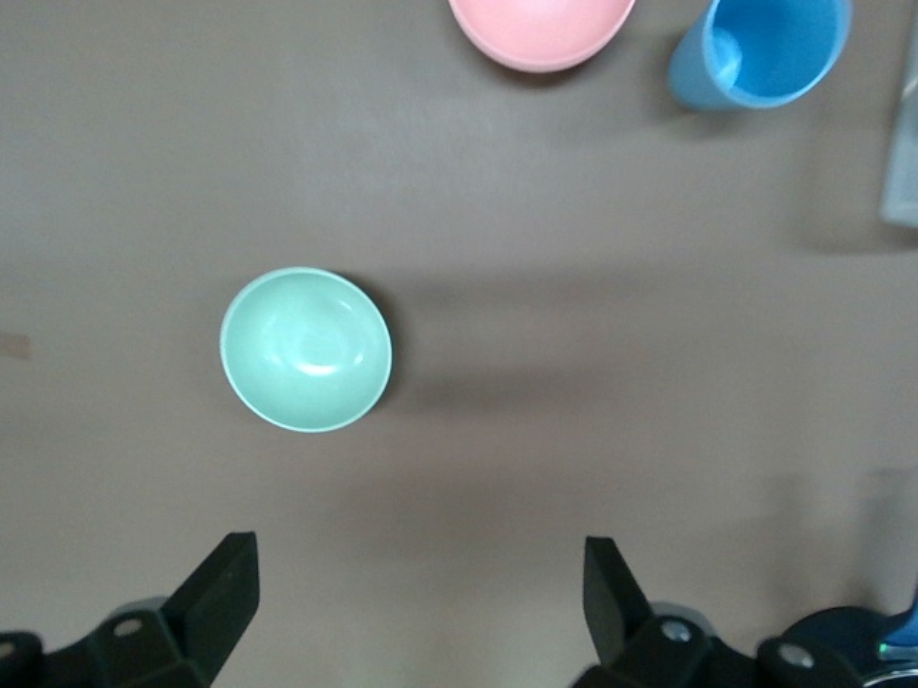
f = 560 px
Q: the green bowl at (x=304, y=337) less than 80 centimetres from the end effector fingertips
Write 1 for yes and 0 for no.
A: 1
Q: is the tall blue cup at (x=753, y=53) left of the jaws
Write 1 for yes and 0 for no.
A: 0
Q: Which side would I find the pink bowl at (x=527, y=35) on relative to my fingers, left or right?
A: right
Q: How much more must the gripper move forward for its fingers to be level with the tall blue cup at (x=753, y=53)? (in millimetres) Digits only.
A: 272
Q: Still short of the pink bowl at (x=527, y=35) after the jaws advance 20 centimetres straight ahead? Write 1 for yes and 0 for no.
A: 1
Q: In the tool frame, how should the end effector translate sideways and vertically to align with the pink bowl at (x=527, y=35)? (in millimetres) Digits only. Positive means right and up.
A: 62, 262
